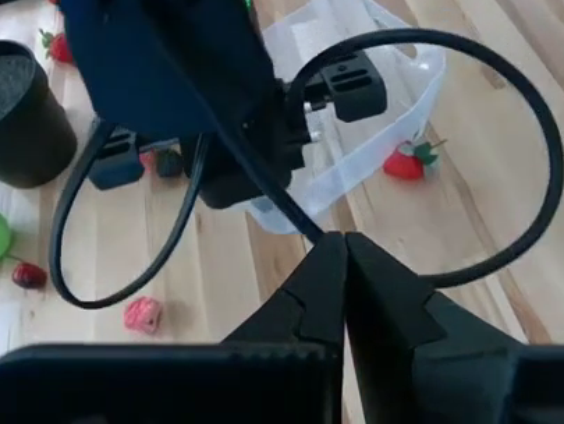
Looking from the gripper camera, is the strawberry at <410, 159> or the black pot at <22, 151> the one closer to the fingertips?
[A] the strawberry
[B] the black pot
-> [A] the strawberry
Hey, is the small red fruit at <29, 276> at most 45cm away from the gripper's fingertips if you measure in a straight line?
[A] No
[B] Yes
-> [B] Yes
